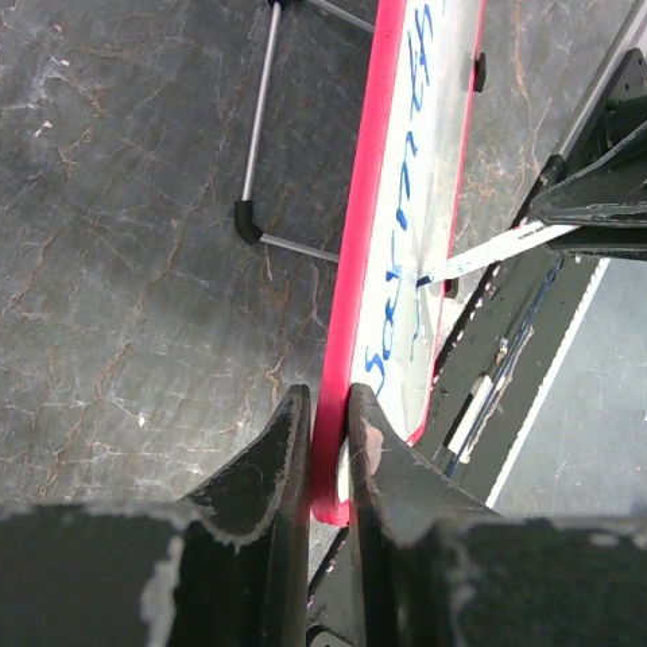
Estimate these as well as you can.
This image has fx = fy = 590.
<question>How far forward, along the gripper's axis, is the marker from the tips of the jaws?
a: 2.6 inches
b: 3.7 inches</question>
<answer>b</answer>
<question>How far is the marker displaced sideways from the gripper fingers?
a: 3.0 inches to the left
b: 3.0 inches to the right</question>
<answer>b</answer>
